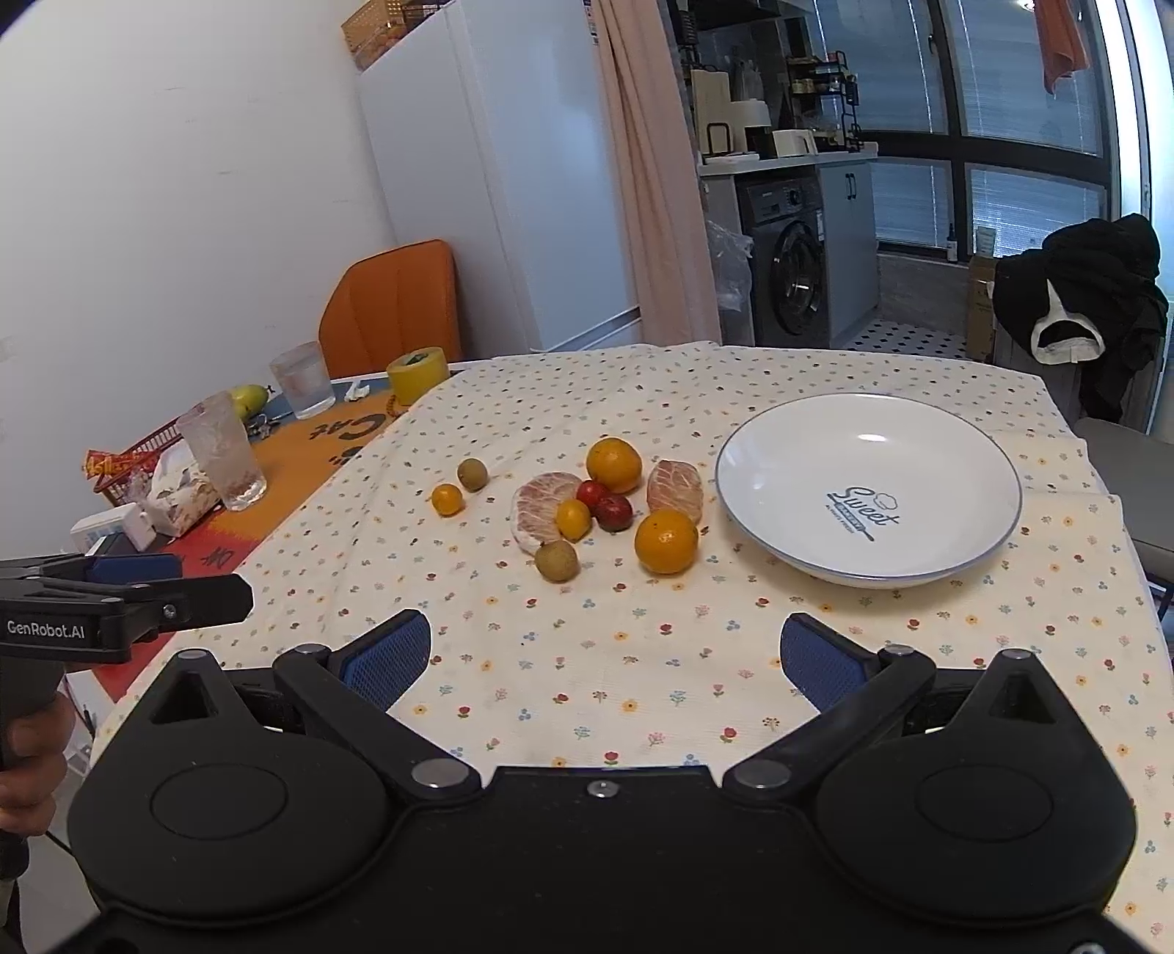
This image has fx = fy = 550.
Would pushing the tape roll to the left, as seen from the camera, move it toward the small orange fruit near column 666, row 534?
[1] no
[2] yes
1
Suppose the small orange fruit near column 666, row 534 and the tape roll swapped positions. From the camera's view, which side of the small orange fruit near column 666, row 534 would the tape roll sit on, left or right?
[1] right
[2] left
1
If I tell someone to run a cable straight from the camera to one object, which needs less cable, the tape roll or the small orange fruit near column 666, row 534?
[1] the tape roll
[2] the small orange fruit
2
